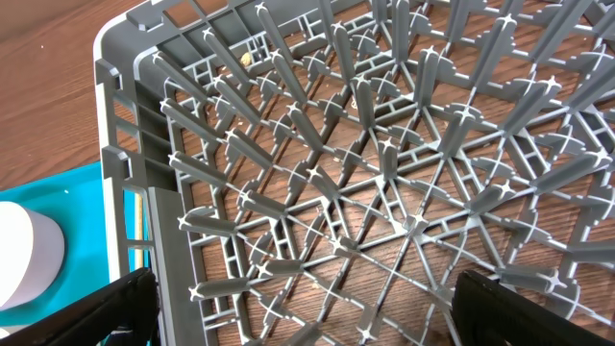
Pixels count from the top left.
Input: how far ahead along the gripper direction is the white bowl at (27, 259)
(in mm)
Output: About 173 mm.
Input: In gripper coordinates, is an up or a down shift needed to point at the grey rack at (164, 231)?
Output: Down.
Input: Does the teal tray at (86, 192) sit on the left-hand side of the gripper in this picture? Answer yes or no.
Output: Yes.
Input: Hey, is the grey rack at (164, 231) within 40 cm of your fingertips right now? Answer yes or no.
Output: Yes.
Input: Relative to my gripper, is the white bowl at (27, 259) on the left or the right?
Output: Left.
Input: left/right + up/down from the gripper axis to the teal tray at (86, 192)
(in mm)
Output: 271 mm left; 111 mm down.
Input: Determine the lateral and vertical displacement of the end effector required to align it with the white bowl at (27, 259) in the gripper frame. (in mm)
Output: 281 mm left; 139 mm down.
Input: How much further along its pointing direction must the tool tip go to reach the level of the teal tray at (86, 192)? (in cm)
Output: About 26.3 cm.
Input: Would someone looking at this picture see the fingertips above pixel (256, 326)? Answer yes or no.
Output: Yes.
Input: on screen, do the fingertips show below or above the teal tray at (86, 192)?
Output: Below.
